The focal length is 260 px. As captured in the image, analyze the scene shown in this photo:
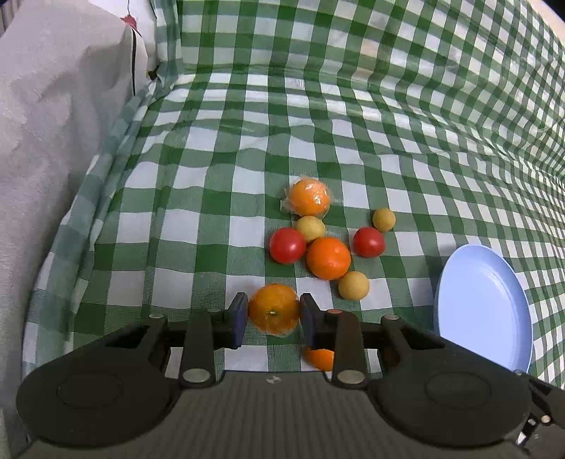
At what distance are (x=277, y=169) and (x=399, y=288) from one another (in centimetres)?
18.2

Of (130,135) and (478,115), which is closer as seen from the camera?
(130,135)

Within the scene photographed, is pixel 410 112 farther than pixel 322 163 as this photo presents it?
Yes

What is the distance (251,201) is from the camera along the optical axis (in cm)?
25.7

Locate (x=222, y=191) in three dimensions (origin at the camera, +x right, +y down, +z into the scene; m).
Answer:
(-0.053, -0.043, 0.254)

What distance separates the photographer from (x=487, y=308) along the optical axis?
23.6 cm

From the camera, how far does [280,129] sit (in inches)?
12.54

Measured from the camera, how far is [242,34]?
330 millimetres

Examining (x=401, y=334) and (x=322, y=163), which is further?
(x=322, y=163)

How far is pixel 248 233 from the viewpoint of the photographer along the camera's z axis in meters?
0.240

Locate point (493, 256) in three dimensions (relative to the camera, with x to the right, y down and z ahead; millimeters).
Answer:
(284, 27, 254)

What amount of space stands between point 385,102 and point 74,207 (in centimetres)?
48.9

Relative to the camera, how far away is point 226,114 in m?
0.318

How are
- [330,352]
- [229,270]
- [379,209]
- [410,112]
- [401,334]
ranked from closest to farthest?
1. [401,334]
2. [330,352]
3. [229,270]
4. [379,209]
5. [410,112]

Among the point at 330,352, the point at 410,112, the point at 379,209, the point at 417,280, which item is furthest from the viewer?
the point at 410,112

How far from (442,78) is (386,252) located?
0.414 m

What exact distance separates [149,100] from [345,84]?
333 mm

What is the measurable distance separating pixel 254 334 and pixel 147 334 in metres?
0.131

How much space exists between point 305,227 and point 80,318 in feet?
0.697

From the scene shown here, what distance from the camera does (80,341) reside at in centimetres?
15.2

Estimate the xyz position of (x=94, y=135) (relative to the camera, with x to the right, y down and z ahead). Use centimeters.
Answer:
(-19.1, -10.5, 21.4)

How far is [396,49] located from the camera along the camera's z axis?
0.351 meters

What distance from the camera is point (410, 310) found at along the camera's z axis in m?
0.228
